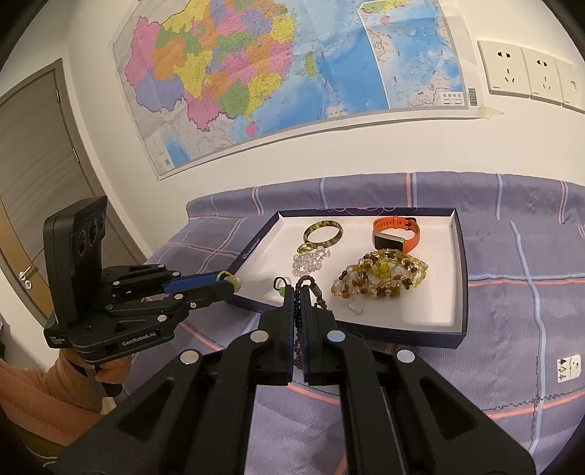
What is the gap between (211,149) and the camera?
0.519 meters

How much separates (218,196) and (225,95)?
0.915 ft

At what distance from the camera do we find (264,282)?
12.24 inches

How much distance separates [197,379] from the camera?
2.22 inches

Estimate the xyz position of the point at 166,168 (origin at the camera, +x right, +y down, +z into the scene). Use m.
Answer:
(-0.448, -0.232, 0.666)

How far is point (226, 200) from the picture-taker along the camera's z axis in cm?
57.4

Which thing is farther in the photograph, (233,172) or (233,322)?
(233,172)

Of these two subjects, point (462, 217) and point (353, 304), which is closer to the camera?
point (353, 304)

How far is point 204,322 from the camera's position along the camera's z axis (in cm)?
28.2

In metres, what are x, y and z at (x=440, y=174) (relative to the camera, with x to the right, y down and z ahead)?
(0.243, -0.103, 0.308)

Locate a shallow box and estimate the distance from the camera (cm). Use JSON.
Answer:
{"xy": [402, 336], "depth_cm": 16.4}

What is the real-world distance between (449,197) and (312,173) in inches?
10.47

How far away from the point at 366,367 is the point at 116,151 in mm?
1245

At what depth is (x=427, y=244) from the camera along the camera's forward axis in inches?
10.18

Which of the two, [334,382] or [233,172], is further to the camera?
[233,172]

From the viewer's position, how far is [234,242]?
1.395ft

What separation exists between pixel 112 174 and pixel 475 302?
1573 mm

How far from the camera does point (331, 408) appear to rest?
0.150m
